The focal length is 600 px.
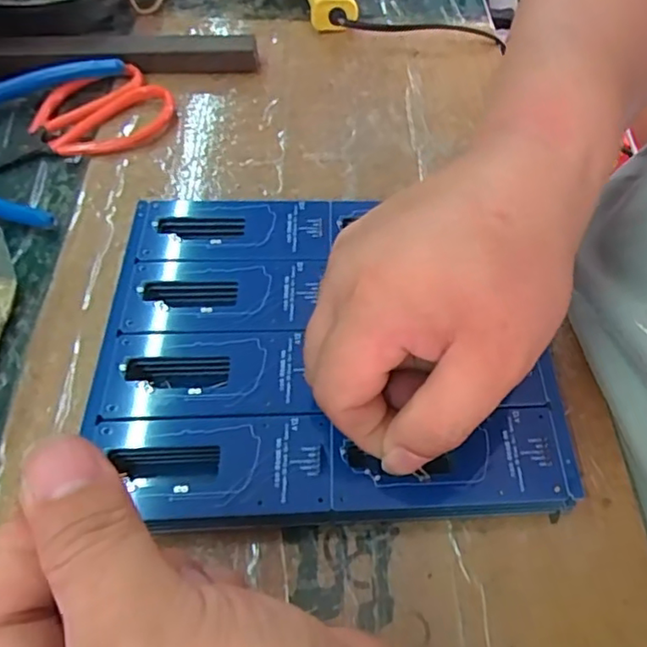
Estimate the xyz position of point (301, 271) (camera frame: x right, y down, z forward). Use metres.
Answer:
(-0.009, -0.025, 0.288)

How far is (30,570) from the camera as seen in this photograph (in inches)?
6.34

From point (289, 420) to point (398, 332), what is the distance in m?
0.07

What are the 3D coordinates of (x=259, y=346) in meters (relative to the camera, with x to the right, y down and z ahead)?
(-0.026, 0.010, 0.265)

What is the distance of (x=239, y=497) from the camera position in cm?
22.6

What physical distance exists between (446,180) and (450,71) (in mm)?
245

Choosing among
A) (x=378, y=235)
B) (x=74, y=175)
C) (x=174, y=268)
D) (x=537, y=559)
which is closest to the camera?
(x=378, y=235)

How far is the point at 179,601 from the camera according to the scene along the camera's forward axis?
0.14m

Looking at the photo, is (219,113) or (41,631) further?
(219,113)

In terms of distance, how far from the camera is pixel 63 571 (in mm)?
146

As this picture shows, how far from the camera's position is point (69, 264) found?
319 millimetres

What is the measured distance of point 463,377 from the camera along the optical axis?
194 millimetres

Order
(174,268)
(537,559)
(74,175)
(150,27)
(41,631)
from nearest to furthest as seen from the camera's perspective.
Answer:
(41,631) → (537,559) → (174,268) → (74,175) → (150,27)

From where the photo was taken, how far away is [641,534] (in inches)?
8.82

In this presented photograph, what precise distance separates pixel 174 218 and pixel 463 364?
0.586 ft

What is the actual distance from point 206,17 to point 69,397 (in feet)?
1.03

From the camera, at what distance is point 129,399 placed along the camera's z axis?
0.25m

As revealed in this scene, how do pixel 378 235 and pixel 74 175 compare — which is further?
pixel 74 175

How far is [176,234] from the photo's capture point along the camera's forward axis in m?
0.30

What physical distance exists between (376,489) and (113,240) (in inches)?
7.58

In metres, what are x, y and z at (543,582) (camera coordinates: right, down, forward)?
(0.085, 0.099, 0.218)

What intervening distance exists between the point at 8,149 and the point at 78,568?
0.30 metres

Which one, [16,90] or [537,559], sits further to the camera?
[16,90]
